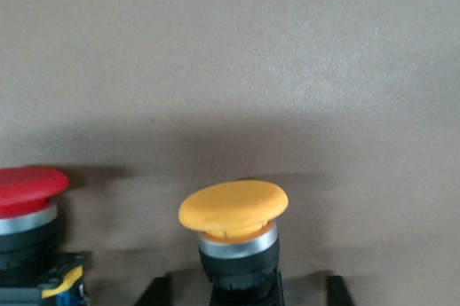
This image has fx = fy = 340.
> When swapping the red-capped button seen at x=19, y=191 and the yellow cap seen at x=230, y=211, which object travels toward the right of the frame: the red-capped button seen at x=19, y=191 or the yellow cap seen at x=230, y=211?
the red-capped button
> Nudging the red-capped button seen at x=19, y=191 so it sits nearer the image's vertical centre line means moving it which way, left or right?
right
